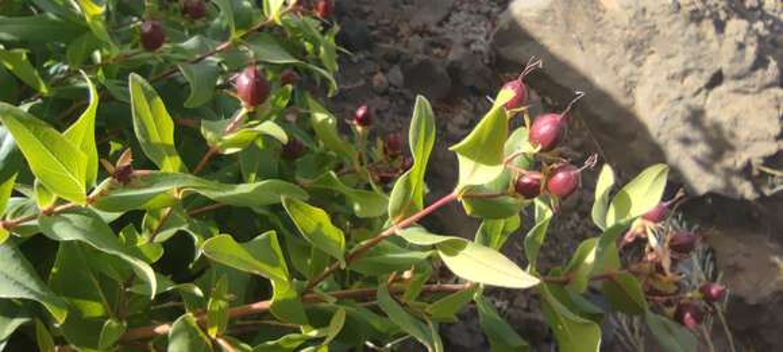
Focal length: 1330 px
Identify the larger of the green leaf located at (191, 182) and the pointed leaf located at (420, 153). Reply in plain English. Larger one: the green leaf.
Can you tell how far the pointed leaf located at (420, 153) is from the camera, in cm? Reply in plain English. It's about 55.1 centimetres away.
